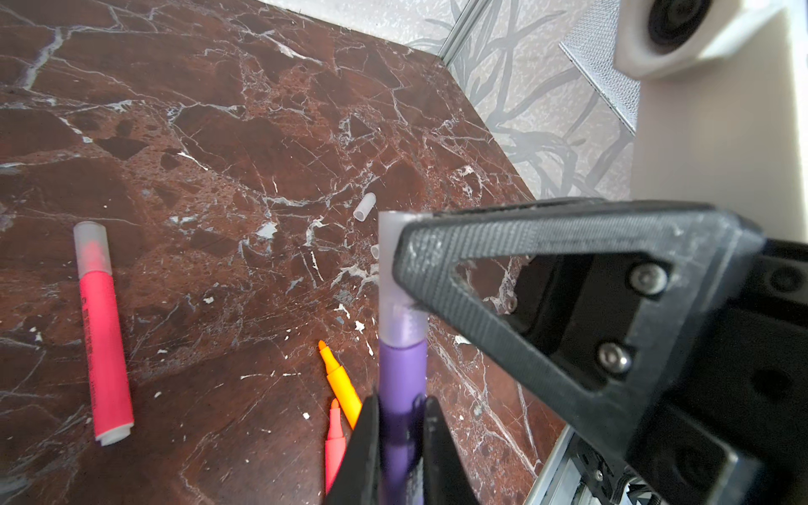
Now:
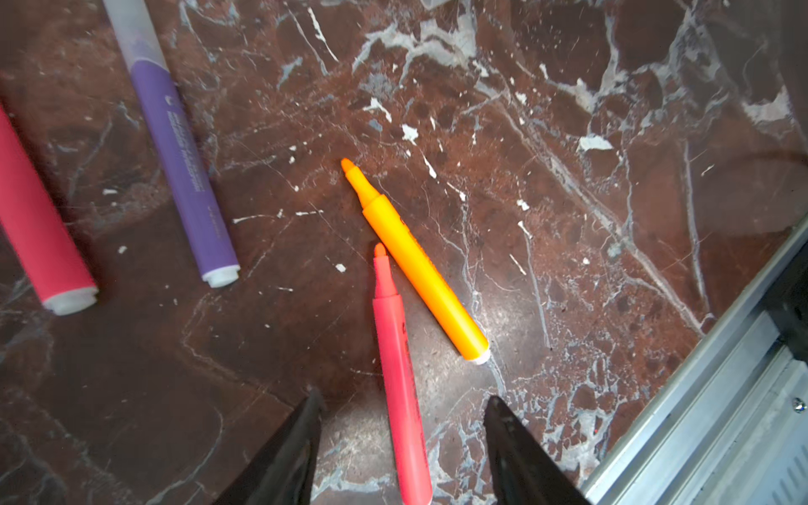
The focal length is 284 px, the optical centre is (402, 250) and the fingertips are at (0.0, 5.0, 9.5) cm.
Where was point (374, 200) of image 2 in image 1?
[336, 370]
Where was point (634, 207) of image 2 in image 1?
[487, 381]
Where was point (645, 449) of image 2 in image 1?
out of view
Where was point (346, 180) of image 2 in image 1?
[319, 354]
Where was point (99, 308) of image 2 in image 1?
[127, 441]
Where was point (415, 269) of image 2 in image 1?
[356, 418]
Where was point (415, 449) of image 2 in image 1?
out of view
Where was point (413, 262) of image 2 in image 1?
[355, 413]
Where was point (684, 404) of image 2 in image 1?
out of view
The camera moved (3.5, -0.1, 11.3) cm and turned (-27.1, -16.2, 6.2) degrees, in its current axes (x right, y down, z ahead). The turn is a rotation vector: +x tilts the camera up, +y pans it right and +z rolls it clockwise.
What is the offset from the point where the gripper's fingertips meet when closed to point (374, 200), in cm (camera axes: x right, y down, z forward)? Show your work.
Match in image 1: (336, 370)
Lens distortion: small
Corrected for the turn = (336, 370) rotated by (27.1, 16.2, -6.2) degrees = (426, 229)
Disparity in x = 426 - 374 = 52 px
Pixels from centre = 426 - 402 = 24 px
Depth = (focal length × move right - pixels from centre × move ahead) / disparity = (284 × 3.5 - 24 × 11.3) / 52 = (994 - 271.2) / 52 = 722.8 / 52 = 13.9 cm
Right of the camera ≈ -1.4 cm
Down from the camera ≈ -2.3 cm
Offset = (right, down, depth) - fingertips = (-1.4, -2.3, 13.9) - (0.0, 5.0, 9.5) = (-1.4, -7.3, 4.4) cm
Between the fingers? no
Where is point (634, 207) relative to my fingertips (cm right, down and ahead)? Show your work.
Match in image 1: (487, 381)
Lens distortion: small
Corrected for the turn = (487, 381) rotated by (27.1, 16.2, -6.2) degrees = (581, 230)
Disparity in x = 581 - 634 = -53 px
Pixels from centre = 581 - 402 = 179 px
Depth = (focal length × move right - pixels from centre × move ahead) / disparity = (284 × 3.5 - 179 × 11.3) / (-53) = (994 - 2022.7) / (-53) = -1028.7 / (-53) = 19.4 cm
Right of the camera ≈ 16.0 cm
Down from the camera ≈ -2.8 cm
Offset = (right, down, depth) - fingertips = (16.0, -2.8, 19.4) - (0.0, 5.0, 9.5) = (16.0, -7.8, 9.9) cm
Between the fingers? no
